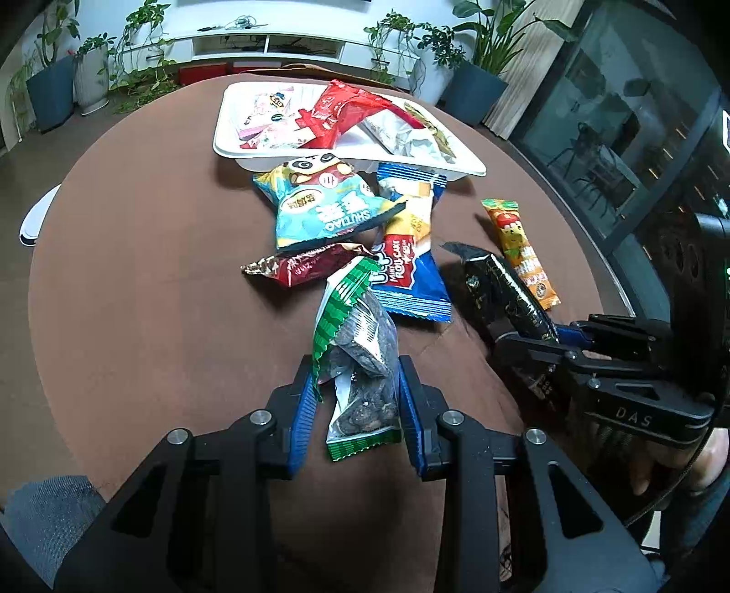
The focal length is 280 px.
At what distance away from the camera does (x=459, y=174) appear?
0.266m

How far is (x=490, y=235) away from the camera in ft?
0.857

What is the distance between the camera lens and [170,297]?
13.9 centimetres

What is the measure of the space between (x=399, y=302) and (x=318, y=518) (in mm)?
122

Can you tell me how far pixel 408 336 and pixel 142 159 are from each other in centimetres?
28.4

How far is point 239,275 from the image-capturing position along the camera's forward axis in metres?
0.160

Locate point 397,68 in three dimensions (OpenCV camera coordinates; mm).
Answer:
(280, -1565, 1521)

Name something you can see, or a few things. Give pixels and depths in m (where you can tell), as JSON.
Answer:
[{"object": "white tray", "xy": [347, 158]}, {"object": "brown table", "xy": [137, 274], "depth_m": 0.138}]

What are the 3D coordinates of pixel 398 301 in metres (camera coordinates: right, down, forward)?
(0.023, 0.006, 0.158)

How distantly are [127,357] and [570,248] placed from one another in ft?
1.585

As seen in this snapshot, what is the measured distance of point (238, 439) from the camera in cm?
6.7

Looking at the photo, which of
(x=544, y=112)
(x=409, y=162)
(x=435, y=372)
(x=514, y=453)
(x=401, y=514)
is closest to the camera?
(x=514, y=453)

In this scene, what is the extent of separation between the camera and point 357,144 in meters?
0.283

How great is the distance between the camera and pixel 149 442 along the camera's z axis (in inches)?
3.68

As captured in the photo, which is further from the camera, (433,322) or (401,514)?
(433,322)

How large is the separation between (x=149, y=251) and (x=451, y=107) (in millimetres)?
2432

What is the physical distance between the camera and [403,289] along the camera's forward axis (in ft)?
0.528
